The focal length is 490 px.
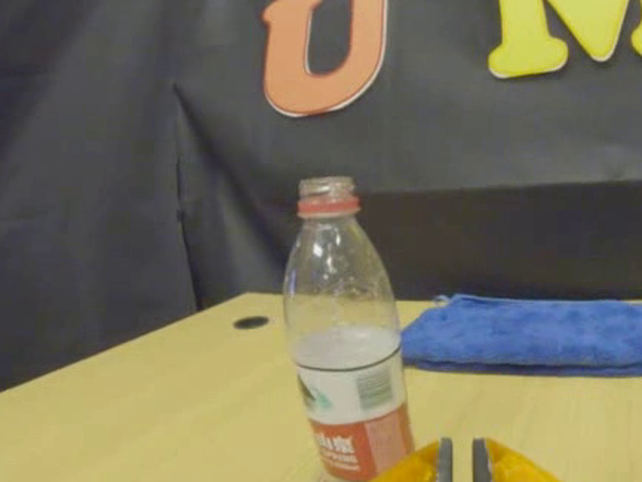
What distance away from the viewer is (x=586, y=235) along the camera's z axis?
553 mm

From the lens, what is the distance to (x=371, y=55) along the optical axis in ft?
2.457

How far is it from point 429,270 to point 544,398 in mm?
380

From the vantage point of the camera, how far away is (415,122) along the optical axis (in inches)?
27.60

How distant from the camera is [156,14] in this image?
1045mm

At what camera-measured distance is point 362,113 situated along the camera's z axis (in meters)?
0.766

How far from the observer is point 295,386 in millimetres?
486

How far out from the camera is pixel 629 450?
250 mm

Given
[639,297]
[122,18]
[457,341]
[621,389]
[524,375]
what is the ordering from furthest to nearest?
[122,18], [639,297], [457,341], [524,375], [621,389]

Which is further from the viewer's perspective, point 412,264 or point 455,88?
point 412,264

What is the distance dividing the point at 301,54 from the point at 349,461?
2.694 feet

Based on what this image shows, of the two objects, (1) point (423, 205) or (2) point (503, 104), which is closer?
(2) point (503, 104)

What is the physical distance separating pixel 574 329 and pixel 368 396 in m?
0.315

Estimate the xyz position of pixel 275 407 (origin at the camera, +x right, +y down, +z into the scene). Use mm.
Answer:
(-54, 181, 442)

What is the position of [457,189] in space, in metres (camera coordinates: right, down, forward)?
(0.195, -0.086, 0.660)

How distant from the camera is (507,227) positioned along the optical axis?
62.4 centimetres

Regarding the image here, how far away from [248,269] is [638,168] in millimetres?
772

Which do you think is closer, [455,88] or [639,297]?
[639,297]

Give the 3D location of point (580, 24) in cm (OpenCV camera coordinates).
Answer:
(32.7, -34.0, 50.8)

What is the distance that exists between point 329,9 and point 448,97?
0.349 metres

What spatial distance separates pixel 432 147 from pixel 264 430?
0.505 m

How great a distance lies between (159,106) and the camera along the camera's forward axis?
3.468 feet

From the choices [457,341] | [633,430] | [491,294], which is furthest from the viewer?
[491,294]
